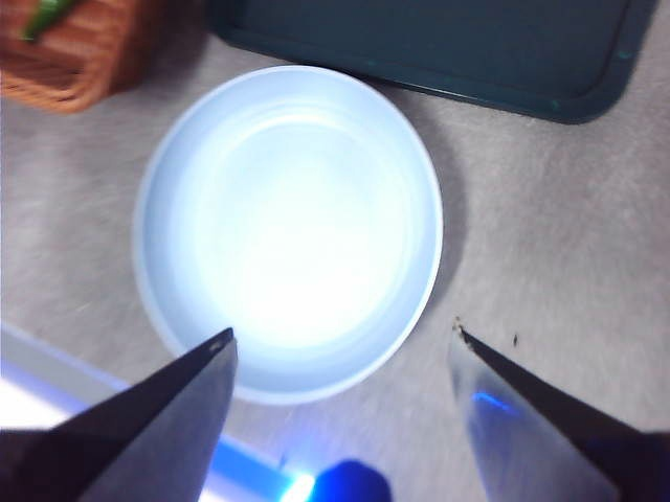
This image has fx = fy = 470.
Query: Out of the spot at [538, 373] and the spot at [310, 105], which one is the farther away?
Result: the spot at [310, 105]
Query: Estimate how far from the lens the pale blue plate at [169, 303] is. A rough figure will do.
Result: 33 centimeters
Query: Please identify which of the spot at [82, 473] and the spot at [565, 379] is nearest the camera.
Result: the spot at [82, 473]
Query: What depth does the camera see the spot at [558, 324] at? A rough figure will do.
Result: 26 centimeters
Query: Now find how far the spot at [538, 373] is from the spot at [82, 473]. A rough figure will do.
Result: 25 centimeters
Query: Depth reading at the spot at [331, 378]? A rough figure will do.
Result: 27 centimeters
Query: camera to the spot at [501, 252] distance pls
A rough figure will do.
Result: 27 centimeters
